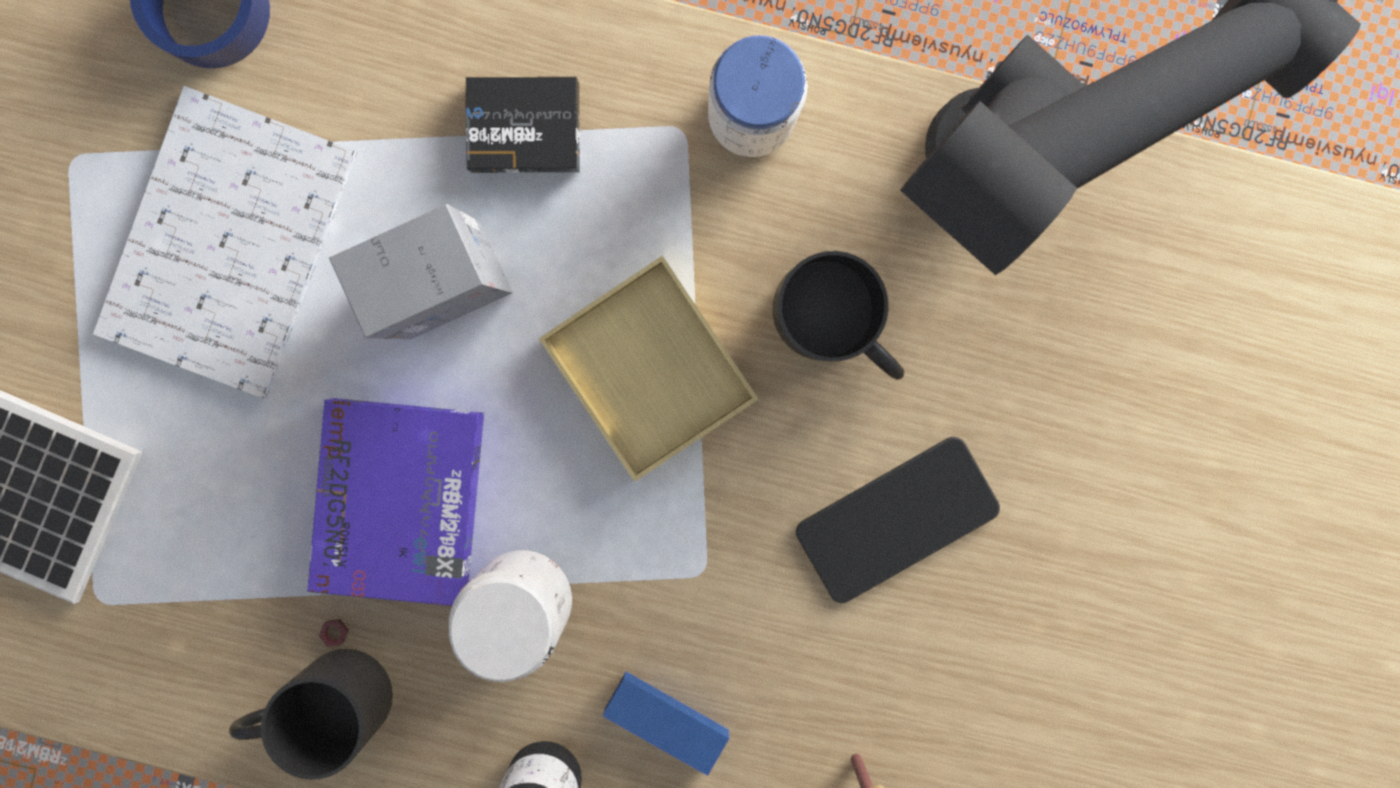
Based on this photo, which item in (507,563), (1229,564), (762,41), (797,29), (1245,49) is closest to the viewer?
(1245,49)

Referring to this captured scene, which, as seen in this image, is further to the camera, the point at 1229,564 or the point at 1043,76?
the point at 1229,564

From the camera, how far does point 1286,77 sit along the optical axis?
0.98 metres

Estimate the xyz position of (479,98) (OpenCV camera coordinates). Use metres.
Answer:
(-0.170, -0.227, 1.168)

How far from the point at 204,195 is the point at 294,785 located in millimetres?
473

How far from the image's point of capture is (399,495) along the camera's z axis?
1.17 meters

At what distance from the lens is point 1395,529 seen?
47.51 inches

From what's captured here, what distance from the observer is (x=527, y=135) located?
116.9cm

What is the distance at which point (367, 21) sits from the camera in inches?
47.01

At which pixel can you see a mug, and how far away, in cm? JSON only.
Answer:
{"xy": [834, 310], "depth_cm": 119.7}

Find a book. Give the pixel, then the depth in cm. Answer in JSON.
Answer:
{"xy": [225, 242], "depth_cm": 118.9}

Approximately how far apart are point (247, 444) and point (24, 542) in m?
0.19

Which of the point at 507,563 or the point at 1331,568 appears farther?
the point at 1331,568

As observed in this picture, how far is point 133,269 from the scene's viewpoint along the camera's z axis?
1.19 m

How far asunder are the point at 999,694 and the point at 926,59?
0.89 metres

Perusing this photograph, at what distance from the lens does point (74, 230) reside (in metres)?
1.20

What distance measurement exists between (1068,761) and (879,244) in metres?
0.44

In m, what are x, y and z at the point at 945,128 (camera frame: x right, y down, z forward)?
(0.188, -0.203, 1.162)

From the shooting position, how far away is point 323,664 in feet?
3.77
